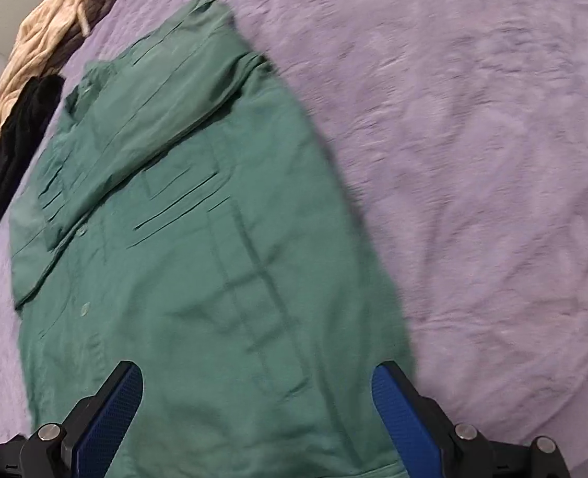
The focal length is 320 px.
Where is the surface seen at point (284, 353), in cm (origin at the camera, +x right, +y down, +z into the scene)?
(-0.4, 5.9, 16.0)

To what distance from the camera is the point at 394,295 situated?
0.154 meters

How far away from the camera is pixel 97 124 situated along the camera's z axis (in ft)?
1.140

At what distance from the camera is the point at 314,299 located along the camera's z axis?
16.2 centimetres

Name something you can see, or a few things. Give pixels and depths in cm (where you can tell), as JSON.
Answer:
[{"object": "blanket", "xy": [499, 132], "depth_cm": 15.3}, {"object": "beige garment", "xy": [55, 33]}]

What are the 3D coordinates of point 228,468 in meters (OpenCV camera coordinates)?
(-0.036, 0.137, 0.154)

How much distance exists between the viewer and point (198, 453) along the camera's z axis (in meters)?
0.165

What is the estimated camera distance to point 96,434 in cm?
6.3

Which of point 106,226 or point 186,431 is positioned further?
point 106,226

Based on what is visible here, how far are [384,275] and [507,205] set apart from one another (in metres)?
0.080

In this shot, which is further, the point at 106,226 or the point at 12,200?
the point at 12,200

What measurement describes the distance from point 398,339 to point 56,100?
733mm

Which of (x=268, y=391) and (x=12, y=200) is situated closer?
(x=268, y=391)

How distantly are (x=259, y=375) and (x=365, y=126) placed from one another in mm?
164

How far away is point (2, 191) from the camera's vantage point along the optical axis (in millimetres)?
484

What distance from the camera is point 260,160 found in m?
0.209

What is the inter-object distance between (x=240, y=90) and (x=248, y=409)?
0.238 metres

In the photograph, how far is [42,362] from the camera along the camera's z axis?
0.281 m
